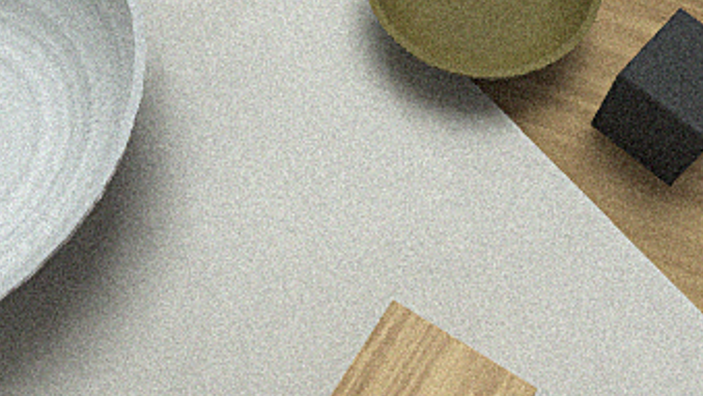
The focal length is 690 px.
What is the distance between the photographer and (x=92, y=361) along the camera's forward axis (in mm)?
217

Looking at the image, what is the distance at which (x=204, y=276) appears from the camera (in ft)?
0.733

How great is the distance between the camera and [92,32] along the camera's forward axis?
0.778 feet

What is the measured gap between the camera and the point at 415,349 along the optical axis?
16.9cm

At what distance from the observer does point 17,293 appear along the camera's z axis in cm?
22.6

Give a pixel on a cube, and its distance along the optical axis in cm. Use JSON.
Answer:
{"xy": [677, 96], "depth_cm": 19.9}

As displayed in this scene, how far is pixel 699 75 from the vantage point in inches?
7.92

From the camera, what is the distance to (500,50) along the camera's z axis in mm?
241
